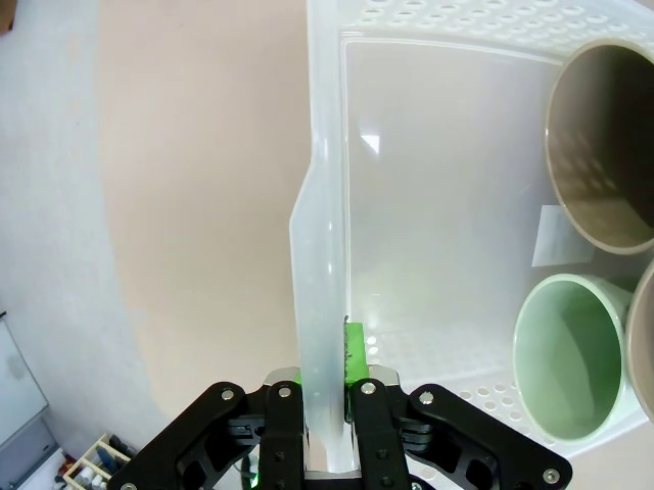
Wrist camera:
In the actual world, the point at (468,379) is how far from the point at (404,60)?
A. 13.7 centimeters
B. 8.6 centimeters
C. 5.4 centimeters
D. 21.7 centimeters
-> D. 21.7 centimeters
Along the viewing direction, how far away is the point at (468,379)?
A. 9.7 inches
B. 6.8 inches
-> A. 9.7 inches
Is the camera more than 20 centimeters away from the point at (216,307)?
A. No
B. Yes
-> B. Yes
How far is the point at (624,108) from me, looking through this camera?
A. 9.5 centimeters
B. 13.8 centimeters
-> B. 13.8 centimeters
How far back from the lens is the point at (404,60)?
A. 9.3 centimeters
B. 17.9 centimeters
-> B. 17.9 centimeters
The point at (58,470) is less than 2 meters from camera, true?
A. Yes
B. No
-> B. No
